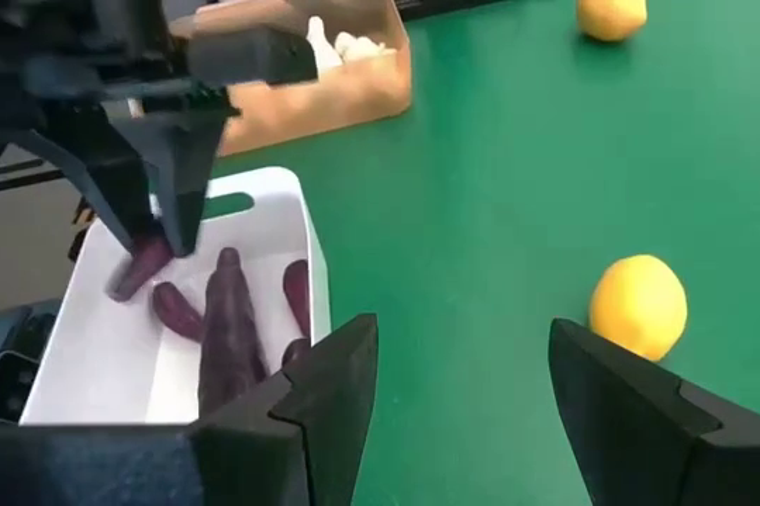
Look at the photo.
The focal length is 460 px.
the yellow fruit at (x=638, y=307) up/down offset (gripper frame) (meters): 0.057 down
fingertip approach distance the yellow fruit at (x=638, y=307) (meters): 0.125
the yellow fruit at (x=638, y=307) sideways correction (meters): 0.104 to the right
